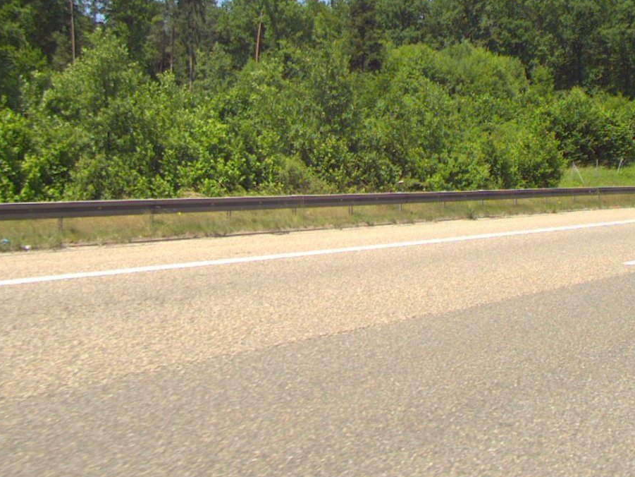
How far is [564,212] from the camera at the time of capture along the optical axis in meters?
22.5

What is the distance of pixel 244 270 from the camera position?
380 inches

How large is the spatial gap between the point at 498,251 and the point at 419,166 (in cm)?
1435

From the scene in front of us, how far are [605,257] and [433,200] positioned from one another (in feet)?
32.3

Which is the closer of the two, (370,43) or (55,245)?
(55,245)

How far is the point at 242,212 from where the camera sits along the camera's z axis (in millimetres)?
15986

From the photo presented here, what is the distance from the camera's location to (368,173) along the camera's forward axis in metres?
23.6

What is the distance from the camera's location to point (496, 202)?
2234cm

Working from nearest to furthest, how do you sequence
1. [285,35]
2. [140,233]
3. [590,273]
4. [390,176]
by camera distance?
[590,273] < [140,233] < [390,176] < [285,35]

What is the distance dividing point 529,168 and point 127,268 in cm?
2602

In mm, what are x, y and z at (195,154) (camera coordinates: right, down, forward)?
(-3682, -2421, 20867)

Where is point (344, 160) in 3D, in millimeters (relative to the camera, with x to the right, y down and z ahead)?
(878, -2469, 22868)

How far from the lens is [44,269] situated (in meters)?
9.33

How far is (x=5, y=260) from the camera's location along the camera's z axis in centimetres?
1005

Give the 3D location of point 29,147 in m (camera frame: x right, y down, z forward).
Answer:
(-7.09, -2.13, 16.82)

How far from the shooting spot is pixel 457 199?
72.2ft

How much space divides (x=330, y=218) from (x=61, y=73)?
27.1ft

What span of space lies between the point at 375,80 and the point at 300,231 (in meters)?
50.4

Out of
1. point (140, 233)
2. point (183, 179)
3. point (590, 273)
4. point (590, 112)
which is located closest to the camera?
point (590, 273)

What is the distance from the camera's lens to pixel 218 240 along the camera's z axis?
13.2 metres

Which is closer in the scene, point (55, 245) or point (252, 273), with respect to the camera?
point (252, 273)

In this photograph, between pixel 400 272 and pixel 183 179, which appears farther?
pixel 183 179

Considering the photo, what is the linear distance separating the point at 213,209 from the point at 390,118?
38.1 feet
